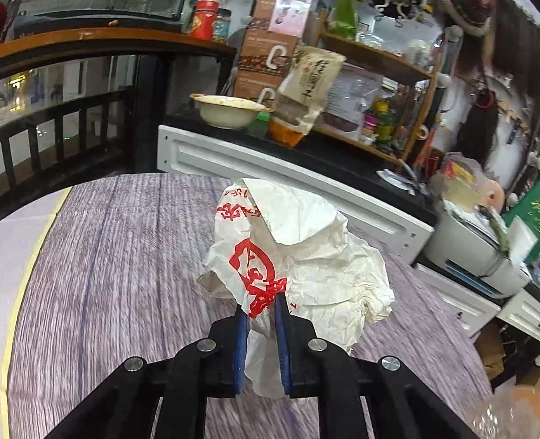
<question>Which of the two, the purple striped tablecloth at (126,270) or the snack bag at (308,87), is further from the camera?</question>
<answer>The snack bag</answer>
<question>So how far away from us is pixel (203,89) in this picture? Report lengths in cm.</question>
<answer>About 93.7 cm</answer>
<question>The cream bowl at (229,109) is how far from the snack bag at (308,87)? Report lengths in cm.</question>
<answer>About 19.6 cm</answer>
